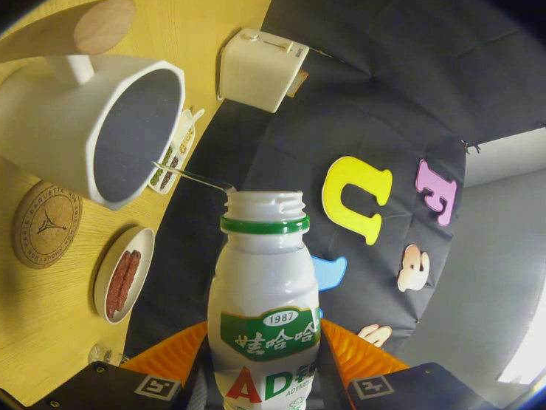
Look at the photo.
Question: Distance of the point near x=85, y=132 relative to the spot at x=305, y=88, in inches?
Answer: 37.8 inches

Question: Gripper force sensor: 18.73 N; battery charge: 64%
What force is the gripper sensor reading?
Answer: 18.73 N

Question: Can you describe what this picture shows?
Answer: A gripper with orange fingers is at a white bottle, with a wooden table holding a white pot and other kitchen items on one side and a black backdrop with colorful letters behind.

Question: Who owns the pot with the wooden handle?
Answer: I can't tell who owns the pot from a photo.

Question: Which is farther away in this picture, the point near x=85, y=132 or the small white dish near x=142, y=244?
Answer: The small white dish

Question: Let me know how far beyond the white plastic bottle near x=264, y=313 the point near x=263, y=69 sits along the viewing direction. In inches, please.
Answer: 13.2 inches

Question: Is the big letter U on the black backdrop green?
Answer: No, the letter U is yellow.

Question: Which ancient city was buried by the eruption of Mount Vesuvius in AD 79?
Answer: Pompeii

